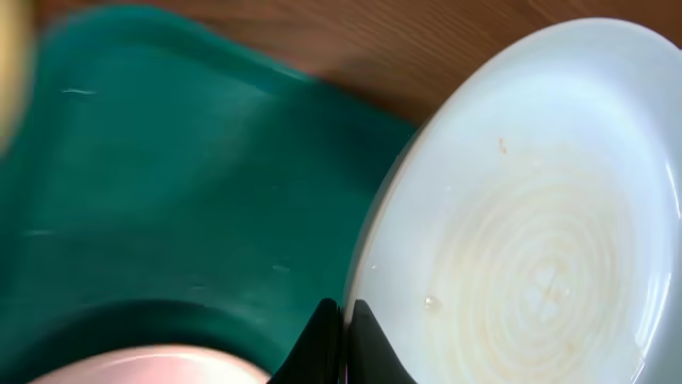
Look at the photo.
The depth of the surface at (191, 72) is 18 cm.
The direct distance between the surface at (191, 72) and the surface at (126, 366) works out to 17 cm.
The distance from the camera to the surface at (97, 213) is 18 cm.
